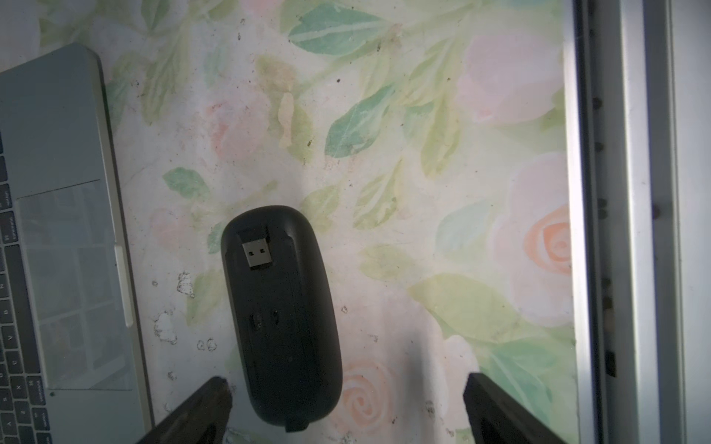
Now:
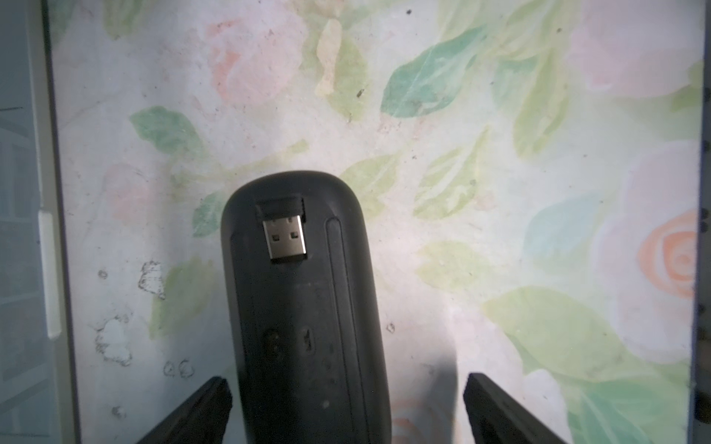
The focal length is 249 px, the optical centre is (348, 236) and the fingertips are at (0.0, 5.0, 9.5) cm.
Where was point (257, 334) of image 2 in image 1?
[245, 315]
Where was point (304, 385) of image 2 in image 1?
[276, 348]
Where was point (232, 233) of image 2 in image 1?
[226, 252]
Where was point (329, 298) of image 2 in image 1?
[288, 291]
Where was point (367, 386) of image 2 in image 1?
[316, 347]
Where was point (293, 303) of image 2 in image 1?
[265, 295]
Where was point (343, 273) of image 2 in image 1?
[296, 274]
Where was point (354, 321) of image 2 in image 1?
[305, 304]
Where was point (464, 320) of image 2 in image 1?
[396, 301]
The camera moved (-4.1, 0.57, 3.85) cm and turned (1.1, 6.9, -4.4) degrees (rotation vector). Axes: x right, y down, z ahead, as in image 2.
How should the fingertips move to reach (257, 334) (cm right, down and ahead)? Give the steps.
Same point in image 1: (245, 315)
Lens distortion: small
Corrected for the turn = (245, 315) rotated by (-1.1, -6.9, 4.4) degrees = (201, 315)
Disparity in x = 201 - 257 = -56 px
Pixels from centre = 201 - 348 = -147 px
Depth = (focal length * move right - pixels from centre * move ahead) / disparity = (249 * (-4.1) - (-147) * 3.85) / (-56) = (-1020.9 - (-565.95)) / (-56) = -454.95 / (-56) = 8.1 cm
Right of the camera ≈ -2.9 cm
Down from the camera ≈ 3.0 cm
Offset = (right, down, depth) - fingertips = (-2.9, 3.0, 8.1) - (0.0, 5.0, 9.5) = (-2.9, -2.0, -1.4) cm
Between the fingers? no
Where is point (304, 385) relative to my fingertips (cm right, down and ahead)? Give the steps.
Same point in image 1: (276, 348)
Lens distortion: small
Corrected for the turn = (276, 348) rotated by (-1.1, -6.9, 4.4) degrees = (232, 352)
Disparity in x = 232 - 304 = -72 px
Pixels from centre = 232 - 348 = -116 px
Depth = (focal length * move right - pixels from centre * move ahead) / disparity = (249 * (-4.1) - (-116) * 3.85) / (-72) = (-1020.9 - (-446.6)) / (-72) = -574.3 / (-72) = 8.0 cm
Right of the camera ≈ -1.4 cm
Down from the camera ≈ 4.4 cm
Offset = (right, down, depth) - fingertips = (-1.4, 4.4, 8.0) - (0.0, 5.0, 9.5) = (-1.4, -0.6, -1.5) cm
Between the fingers? maybe
